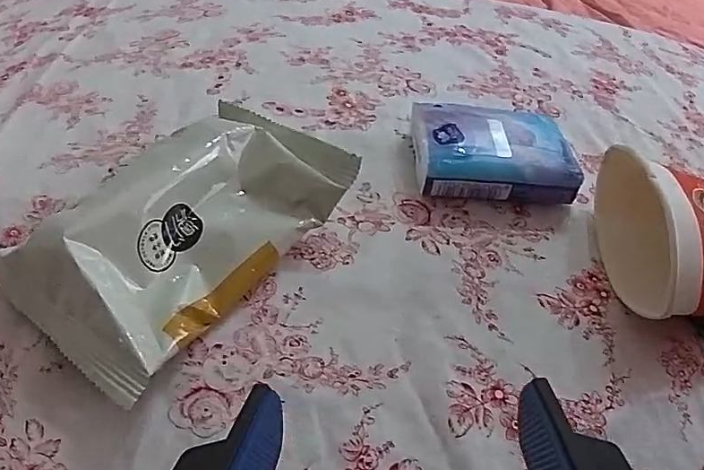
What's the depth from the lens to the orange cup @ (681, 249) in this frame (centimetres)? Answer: Roughly 18.1 cm
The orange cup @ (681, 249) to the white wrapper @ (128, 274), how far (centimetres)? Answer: Roughly 18.8 cm
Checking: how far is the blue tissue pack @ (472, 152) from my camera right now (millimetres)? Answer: Roughly 235 mm
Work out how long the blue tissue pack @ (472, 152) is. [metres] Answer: Roughly 0.074 m
